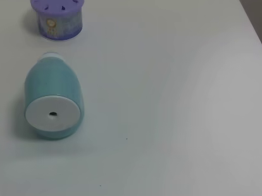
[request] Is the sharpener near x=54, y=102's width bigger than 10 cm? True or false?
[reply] False.
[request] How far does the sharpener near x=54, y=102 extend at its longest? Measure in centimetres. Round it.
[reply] Maybe 10 cm.
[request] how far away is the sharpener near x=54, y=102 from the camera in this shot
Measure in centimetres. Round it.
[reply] Estimated at 39 cm.
